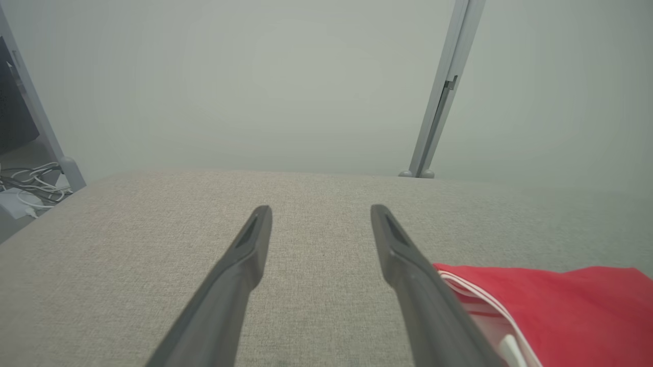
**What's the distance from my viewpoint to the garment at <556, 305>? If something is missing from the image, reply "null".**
17.6 cm

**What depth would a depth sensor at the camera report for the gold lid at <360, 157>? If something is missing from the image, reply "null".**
null

